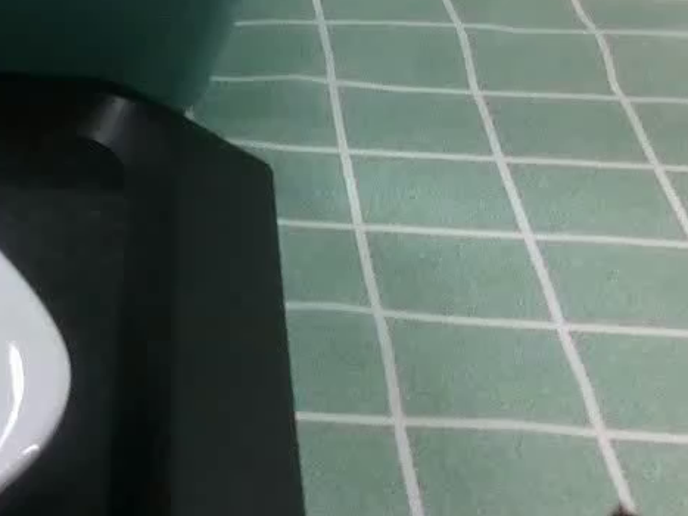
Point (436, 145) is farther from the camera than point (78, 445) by 0.131 meters.
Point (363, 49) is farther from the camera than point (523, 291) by 0.098 meters.
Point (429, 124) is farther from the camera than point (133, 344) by 0.114 meters.
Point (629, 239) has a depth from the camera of 0.403 meters.
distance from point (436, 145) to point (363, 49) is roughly 0.062 meters
